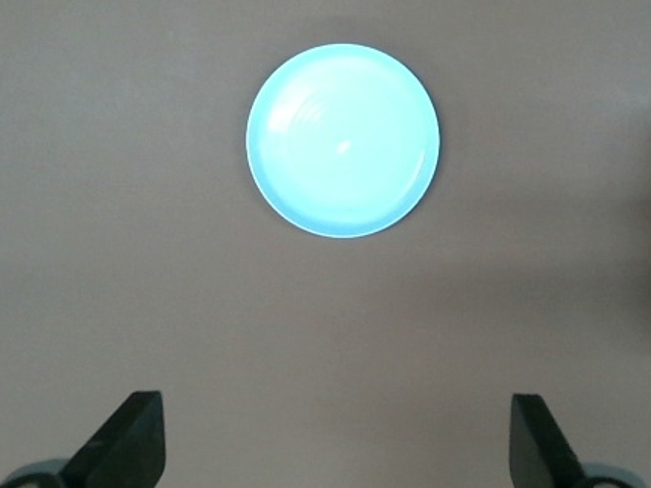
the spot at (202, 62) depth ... 22.8 inches
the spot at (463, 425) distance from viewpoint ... 24.3 inches
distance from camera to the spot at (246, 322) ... 24.3 inches
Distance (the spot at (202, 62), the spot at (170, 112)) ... 2.3 inches
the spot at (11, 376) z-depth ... 25.6 inches
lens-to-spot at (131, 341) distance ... 24.9 inches
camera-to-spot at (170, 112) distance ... 23.2 inches
